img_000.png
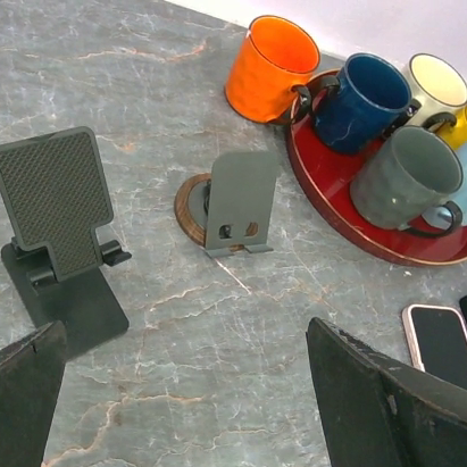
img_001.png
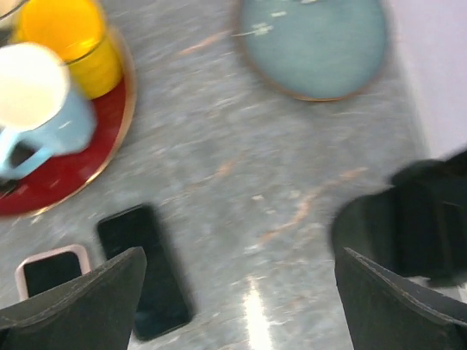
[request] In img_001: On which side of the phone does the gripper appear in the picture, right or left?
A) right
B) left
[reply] A
